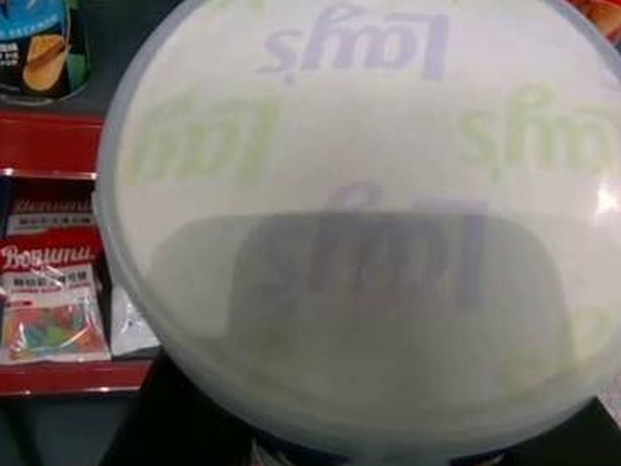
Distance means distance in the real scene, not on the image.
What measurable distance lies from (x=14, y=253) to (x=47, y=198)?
0.346ft

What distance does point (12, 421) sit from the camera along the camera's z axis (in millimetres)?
937

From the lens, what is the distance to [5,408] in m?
0.946

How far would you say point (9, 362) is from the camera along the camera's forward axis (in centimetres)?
63.1

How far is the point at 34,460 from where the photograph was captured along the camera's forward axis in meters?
0.912

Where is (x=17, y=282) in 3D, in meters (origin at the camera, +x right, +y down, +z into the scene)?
(-0.350, 0.060, 0.653)

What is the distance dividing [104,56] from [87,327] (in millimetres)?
395

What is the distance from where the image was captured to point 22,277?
2.150ft

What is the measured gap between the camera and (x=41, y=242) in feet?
2.229

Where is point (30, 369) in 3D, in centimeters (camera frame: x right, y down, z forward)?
(-32.8, 16.1, 63.8)

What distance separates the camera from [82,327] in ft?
2.153

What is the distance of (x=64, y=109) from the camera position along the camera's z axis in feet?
1.081

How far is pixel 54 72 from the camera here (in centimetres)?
31.7

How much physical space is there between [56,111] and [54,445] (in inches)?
31.92

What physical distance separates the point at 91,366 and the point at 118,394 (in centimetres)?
38.2

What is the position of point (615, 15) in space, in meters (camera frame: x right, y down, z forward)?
(0.202, -0.144, 0.375)
